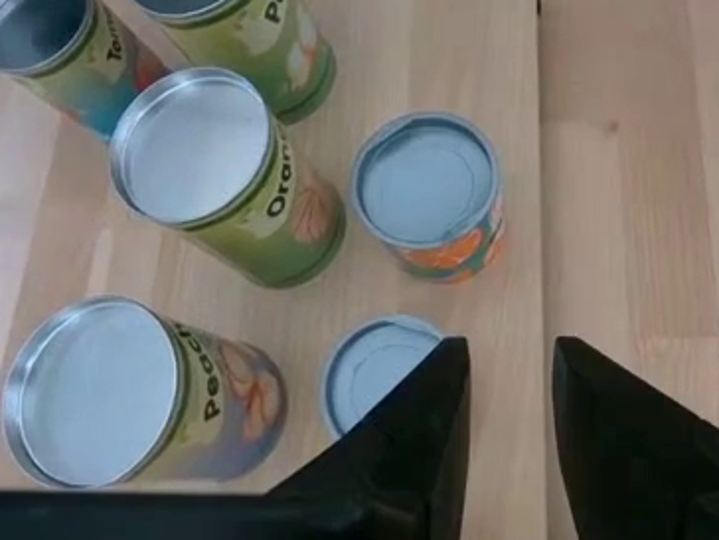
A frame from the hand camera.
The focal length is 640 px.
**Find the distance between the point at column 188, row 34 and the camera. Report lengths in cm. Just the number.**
29.4

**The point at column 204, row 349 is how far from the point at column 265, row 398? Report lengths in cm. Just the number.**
5.0

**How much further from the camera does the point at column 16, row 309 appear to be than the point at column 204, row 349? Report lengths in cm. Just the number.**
17.1

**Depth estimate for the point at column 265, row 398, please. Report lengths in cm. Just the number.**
30.5

